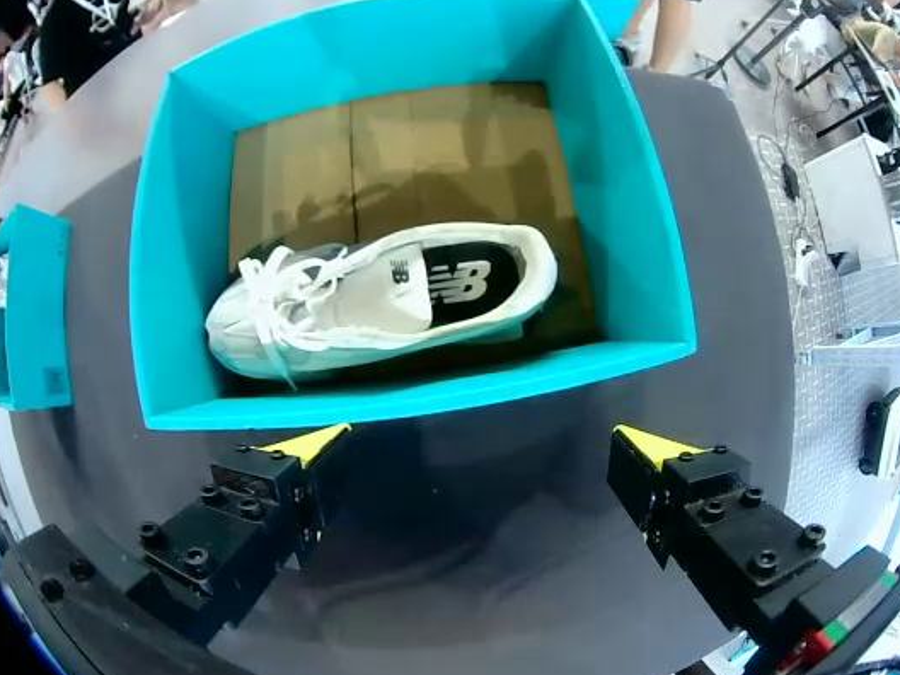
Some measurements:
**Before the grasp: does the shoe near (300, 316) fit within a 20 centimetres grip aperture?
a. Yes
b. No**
a. Yes

